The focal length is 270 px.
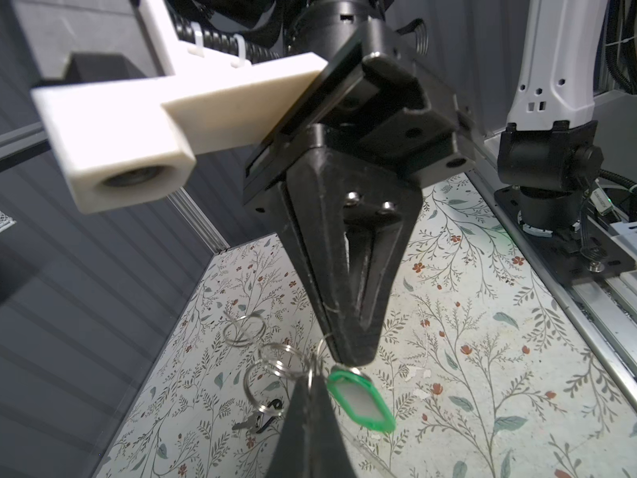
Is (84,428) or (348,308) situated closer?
(348,308)

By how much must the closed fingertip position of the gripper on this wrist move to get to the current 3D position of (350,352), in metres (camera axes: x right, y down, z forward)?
(0.017, -0.009, 0.014)

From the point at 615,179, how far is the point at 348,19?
0.475 metres

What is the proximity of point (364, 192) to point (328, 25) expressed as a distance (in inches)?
2.91

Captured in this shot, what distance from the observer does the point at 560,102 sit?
284mm

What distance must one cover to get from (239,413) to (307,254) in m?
0.390

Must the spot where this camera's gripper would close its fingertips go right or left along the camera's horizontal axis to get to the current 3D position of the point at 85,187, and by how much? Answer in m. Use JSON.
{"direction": "left", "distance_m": 0.054}

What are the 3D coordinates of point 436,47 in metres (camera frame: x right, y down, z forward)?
(0.233, -0.354, 0.539)

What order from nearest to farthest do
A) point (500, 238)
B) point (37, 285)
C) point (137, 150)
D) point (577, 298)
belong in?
point (137, 150), point (577, 298), point (500, 238), point (37, 285)

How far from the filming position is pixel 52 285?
1.558ft

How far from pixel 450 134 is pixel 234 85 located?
8.1cm

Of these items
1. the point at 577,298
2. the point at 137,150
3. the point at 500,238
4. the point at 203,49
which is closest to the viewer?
the point at 137,150

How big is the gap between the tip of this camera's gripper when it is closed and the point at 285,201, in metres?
0.070

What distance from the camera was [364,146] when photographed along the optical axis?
111 millimetres

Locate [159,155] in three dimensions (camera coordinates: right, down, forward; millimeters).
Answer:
(-42, -20, 69)

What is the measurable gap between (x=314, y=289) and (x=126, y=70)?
0.089m

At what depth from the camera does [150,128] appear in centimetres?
6.8

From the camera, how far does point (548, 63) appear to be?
0.925 feet

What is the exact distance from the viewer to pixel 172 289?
0.701 metres

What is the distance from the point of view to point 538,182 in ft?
1.063

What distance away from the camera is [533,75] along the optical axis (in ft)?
0.968

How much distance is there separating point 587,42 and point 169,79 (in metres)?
0.383

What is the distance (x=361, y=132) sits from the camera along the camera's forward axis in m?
0.105

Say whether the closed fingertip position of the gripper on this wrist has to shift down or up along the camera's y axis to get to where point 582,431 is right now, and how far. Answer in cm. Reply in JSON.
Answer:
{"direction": "down", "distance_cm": 10.5}

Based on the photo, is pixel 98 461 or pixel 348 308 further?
pixel 98 461

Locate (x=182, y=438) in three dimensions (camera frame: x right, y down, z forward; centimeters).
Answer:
(-21.3, 29.1, 41.0)
